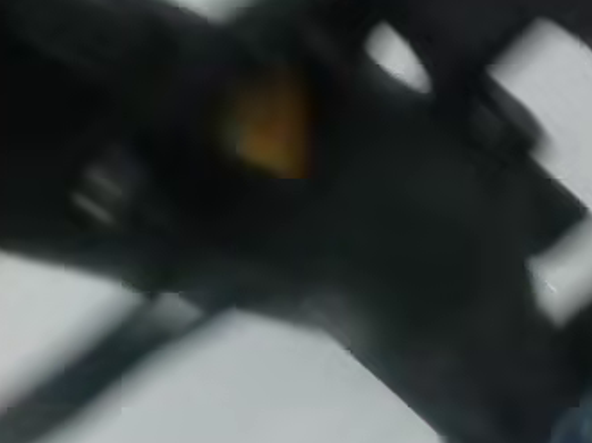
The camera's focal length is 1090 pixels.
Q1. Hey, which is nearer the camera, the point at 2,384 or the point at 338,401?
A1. the point at 338,401

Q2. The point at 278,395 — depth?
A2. 20.2 inches

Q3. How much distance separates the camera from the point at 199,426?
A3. 21.4 inches

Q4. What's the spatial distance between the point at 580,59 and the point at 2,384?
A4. 16.5 inches

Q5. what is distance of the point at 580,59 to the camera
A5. 19.2 inches

